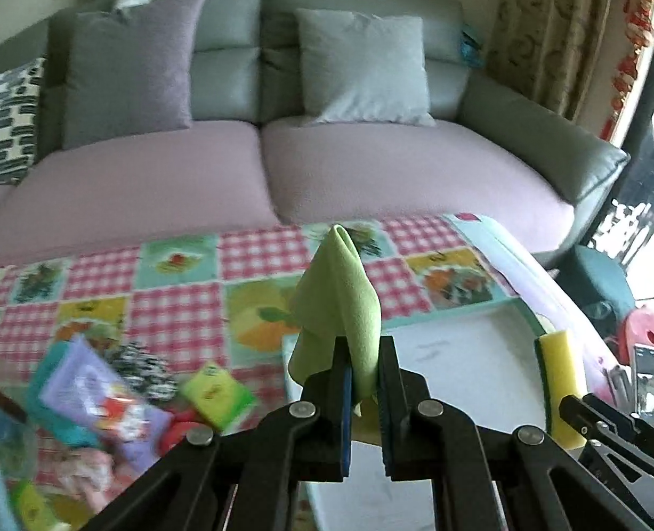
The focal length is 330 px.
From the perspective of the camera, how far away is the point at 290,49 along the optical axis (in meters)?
0.851

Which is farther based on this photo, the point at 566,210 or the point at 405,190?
the point at 566,210

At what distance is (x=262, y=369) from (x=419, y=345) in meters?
0.169

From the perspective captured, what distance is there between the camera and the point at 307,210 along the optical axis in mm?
558

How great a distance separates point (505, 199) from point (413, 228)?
0.322 metres

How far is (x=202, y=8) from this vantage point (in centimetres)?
72.9

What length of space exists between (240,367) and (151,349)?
0.106 metres

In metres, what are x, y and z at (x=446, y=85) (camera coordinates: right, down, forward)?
(0.417, -0.653, 0.996)

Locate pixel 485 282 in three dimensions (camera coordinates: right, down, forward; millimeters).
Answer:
(220, 24, 419)

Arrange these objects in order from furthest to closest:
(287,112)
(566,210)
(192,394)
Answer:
(287,112) → (566,210) → (192,394)

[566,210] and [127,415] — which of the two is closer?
[127,415]

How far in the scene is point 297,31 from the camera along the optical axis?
32.74 inches

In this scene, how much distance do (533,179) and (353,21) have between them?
685 millimetres

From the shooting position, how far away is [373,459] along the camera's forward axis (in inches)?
9.89

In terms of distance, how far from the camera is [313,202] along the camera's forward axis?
56.8 cm

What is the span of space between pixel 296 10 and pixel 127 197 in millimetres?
744

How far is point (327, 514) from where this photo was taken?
0.214 meters

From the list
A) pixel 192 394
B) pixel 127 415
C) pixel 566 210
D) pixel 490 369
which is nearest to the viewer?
pixel 127 415

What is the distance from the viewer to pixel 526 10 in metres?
0.936

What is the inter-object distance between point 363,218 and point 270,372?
0.326m

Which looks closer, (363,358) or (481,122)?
(363,358)

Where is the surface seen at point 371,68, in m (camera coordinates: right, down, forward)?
(0.111, -0.545, 0.785)

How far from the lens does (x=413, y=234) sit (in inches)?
19.42
